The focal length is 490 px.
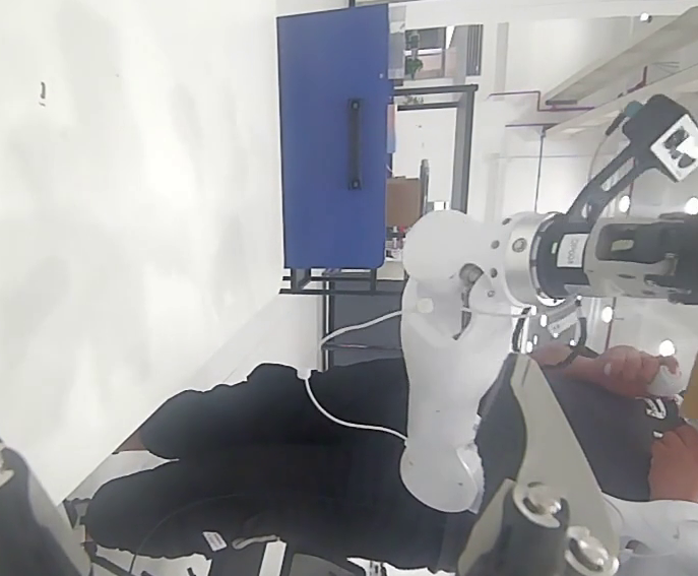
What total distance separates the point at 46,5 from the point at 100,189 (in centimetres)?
9.4

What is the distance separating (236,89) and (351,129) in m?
0.304

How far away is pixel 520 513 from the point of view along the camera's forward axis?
7.8 centimetres

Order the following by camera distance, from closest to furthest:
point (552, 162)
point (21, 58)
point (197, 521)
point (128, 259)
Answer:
point (21, 58) < point (128, 259) < point (197, 521) < point (552, 162)

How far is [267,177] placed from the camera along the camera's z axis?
0.657m

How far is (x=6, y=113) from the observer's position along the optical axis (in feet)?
0.664

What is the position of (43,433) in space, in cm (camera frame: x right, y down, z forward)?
(-15.5, 7.3, 22.0)

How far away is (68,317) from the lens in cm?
24.2

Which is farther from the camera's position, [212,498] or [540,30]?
[540,30]

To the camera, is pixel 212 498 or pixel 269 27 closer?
pixel 269 27

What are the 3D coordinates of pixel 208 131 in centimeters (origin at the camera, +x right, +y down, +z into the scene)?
(-12.9, -14.5, 44.8)

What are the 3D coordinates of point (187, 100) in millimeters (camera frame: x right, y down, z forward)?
(-134, -157, 403)

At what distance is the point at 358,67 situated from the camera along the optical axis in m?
0.795

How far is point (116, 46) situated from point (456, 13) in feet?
21.959

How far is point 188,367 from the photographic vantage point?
0.404 m

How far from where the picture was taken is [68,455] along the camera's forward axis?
0.239 meters

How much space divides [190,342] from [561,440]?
354mm

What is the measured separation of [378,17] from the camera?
78.6 cm

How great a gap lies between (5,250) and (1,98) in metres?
0.068

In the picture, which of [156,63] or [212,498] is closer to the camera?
[156,63]

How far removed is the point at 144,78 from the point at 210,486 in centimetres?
77.0

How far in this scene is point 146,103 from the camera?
334 millimetres

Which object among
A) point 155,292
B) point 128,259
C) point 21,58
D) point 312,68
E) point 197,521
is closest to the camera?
point 21,58
